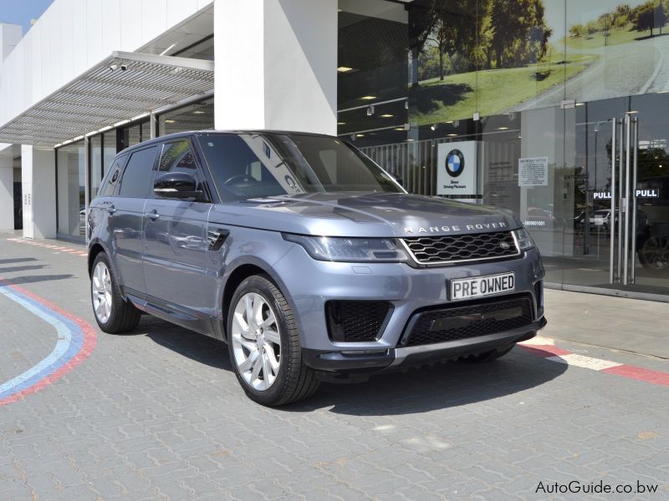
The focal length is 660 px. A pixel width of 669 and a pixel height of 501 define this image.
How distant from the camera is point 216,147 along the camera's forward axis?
494 cm

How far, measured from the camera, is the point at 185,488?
2.99m

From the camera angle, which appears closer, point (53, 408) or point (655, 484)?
point (655, 484)

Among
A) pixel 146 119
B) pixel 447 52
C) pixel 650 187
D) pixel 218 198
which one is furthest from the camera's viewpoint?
pixel 146 119

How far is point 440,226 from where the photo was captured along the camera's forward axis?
3824 mm

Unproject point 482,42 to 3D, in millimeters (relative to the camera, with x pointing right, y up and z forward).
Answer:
(2486, 3515, 11047)

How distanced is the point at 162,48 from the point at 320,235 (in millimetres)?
13550

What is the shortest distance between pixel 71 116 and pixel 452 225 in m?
17.9

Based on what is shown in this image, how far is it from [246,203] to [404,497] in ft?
7.50

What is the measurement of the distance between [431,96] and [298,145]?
713 centimetres

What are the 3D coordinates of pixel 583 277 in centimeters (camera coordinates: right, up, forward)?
(367, -40, 968)

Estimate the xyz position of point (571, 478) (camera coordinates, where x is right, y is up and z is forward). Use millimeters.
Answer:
(1081, -1043, 2990)

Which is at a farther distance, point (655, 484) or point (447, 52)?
point (447, 52)

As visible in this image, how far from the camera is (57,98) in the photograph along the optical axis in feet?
52.0

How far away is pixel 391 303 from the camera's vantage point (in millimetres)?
3623

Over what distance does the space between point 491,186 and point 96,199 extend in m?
6.58

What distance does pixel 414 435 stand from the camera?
3.57 meters

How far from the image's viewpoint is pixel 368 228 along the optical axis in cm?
370

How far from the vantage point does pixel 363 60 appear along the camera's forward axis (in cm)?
1280

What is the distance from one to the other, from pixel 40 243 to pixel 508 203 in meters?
20.5

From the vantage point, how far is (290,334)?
148 inches

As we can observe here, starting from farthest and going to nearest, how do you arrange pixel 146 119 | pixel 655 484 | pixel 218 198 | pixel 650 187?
pixel 146 119 > pixel 650 187 > pixel 218 198 > pixel 655 484

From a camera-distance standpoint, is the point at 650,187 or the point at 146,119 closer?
the point at 650,187
